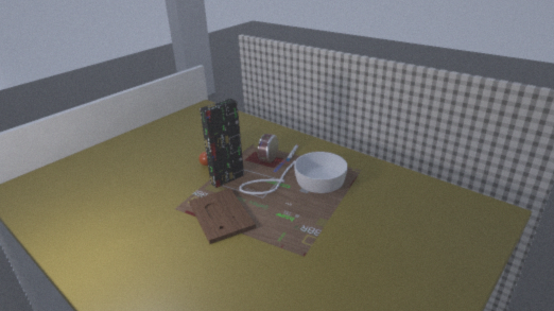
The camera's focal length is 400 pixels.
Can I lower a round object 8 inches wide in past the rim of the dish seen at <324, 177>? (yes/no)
No
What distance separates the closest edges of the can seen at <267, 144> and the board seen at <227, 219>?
6 inches
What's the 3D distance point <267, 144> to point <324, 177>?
7 inches
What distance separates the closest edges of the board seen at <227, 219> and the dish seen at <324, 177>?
7 inches
